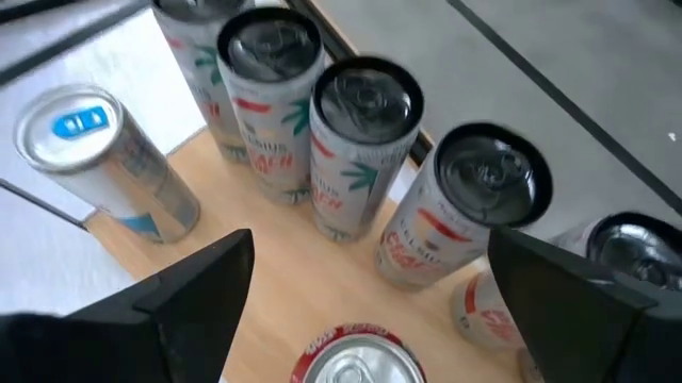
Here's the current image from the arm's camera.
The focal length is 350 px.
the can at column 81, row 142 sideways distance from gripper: left by 14 cm
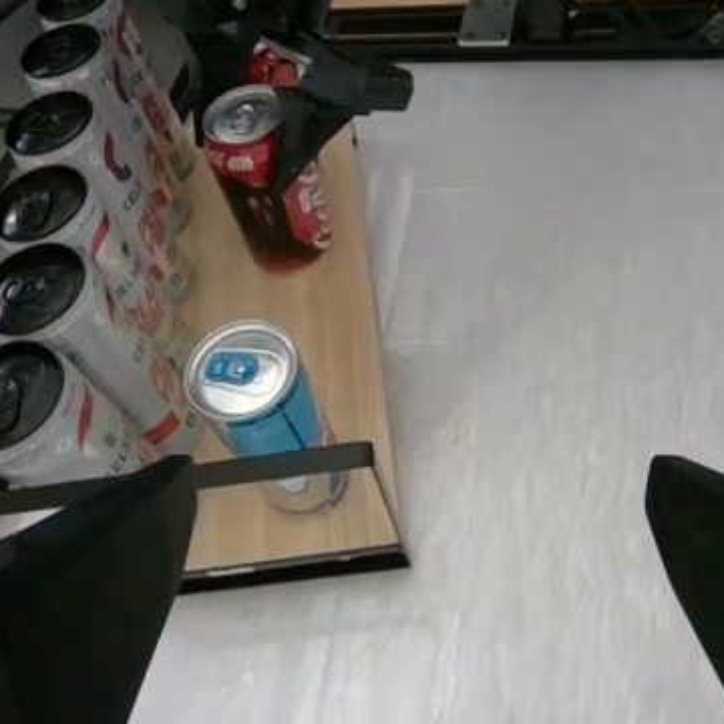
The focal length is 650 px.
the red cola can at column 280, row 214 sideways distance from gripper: left by 6 cm
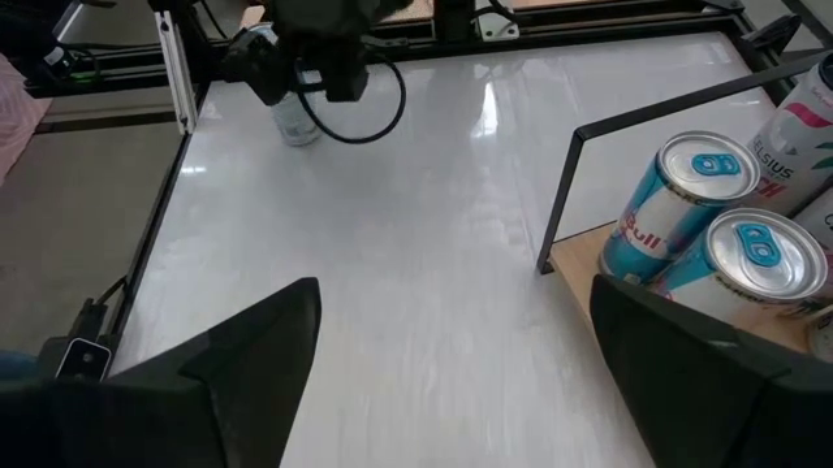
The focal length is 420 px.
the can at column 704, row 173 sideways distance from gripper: right by 15 cm
